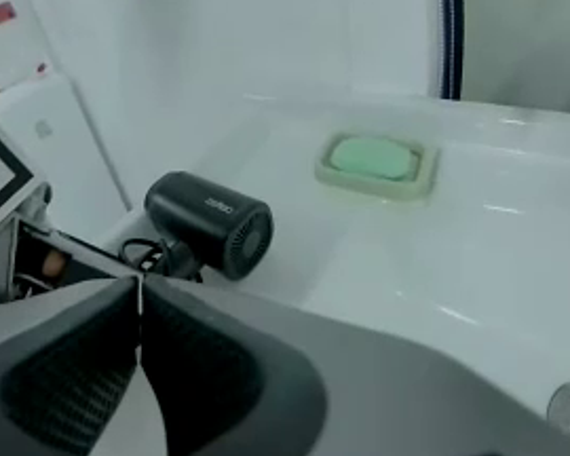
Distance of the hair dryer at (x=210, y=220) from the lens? The hair dryer at (x=210, y=220) is at a depth of 27.4 cm.
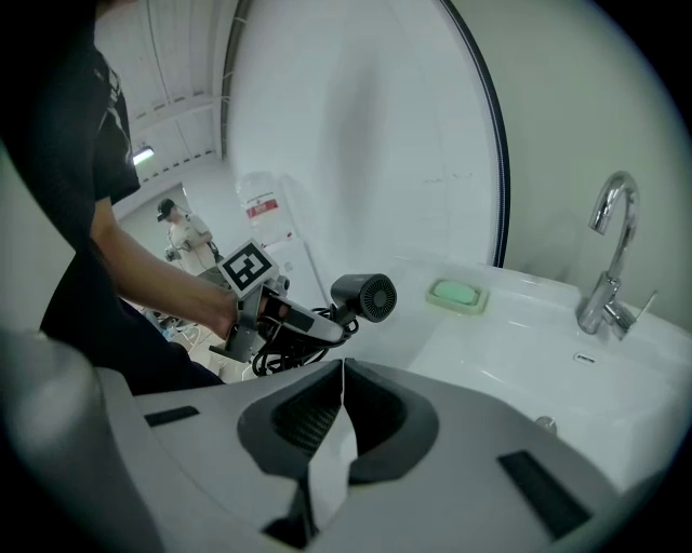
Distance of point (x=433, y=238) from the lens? Point (x=433, y=238) is at a depth of 38.8 cm.
